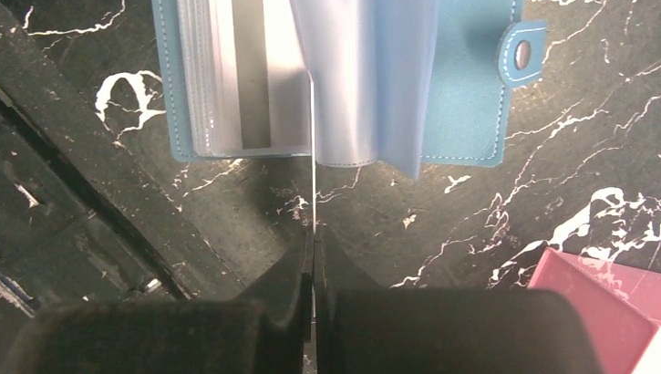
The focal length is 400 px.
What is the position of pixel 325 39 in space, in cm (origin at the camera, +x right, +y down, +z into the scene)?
(-0.2, -5.8, 15.4)

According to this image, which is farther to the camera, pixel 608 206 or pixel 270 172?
pixel 608 206

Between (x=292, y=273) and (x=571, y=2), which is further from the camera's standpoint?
(x=571, y=2)

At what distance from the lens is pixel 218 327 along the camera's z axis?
3.2cm

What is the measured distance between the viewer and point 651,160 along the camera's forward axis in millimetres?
234

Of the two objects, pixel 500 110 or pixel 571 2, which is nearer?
pixel 500 110

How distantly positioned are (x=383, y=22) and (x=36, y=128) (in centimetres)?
17.0

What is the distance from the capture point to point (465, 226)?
23.1 centimetres

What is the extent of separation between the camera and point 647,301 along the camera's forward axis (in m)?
0.200

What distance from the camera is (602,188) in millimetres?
236

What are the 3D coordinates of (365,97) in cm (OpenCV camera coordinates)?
(1.4, -3.7, 16.1)

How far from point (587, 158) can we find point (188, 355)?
0.835ft

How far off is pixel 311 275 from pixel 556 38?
0.188 m

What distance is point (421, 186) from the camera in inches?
8.63

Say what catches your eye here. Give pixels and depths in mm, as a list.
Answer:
- teal-blue card holder (462, 69): 163 mm

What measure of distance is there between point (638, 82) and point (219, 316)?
264 mm

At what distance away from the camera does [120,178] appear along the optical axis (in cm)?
19.7

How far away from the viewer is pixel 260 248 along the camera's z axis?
21.8 centimetres
